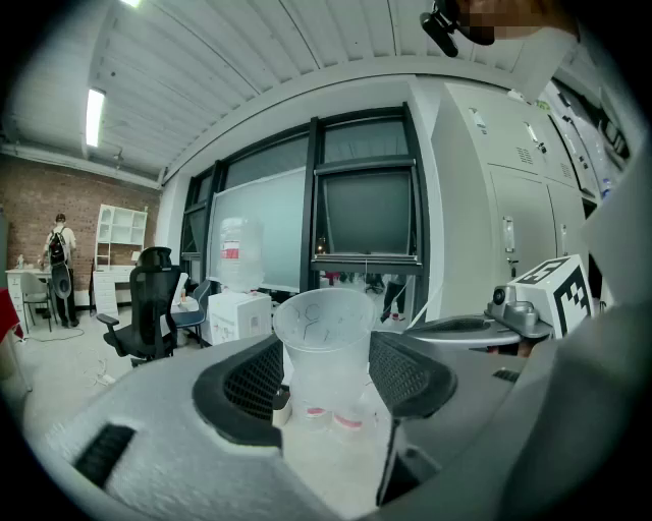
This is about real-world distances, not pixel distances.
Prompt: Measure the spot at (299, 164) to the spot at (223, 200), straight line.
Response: Approx. 122.3 cm.

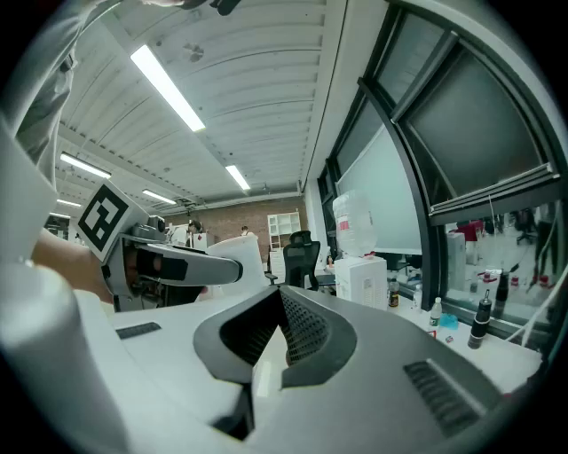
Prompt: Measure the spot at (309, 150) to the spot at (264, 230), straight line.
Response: Approx. 268.6 cm.

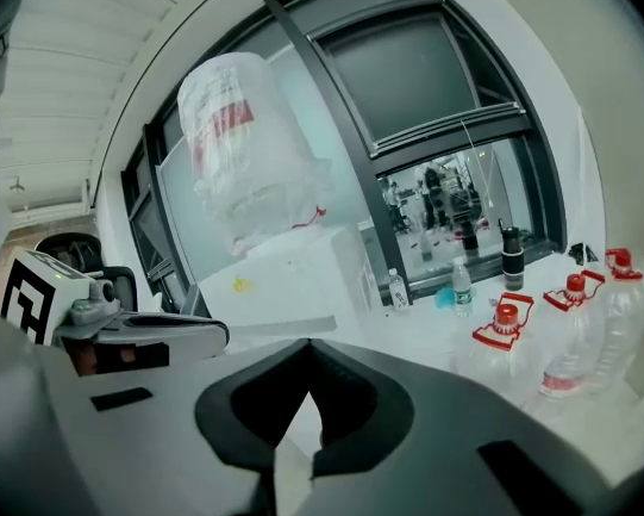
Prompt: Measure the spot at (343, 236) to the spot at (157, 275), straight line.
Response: Approx. 230.9 cm.

